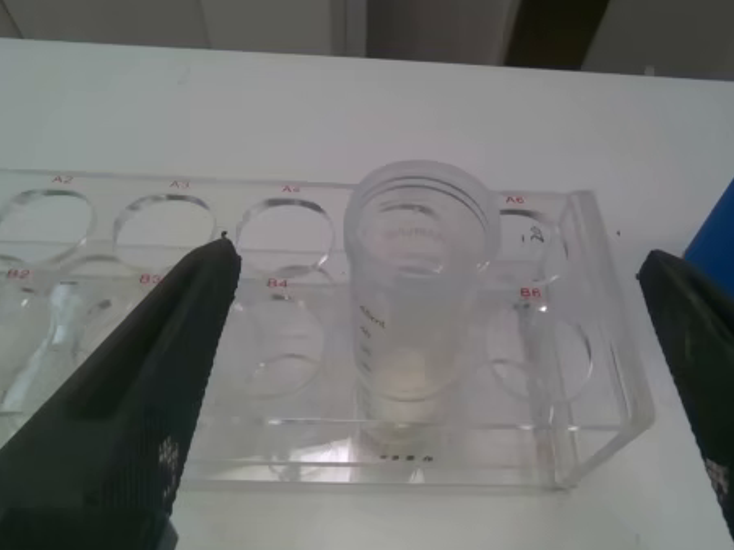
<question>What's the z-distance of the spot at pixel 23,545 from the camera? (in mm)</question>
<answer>62 mm</answer>
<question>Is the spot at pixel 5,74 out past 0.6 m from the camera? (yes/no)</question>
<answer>no</answer>
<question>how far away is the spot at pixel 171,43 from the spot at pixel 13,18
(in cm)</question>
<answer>31.2 cm</answer>
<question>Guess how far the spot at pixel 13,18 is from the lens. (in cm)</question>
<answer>110.5 cm</answer>
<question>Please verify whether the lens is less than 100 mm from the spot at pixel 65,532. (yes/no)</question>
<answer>yes</answer>
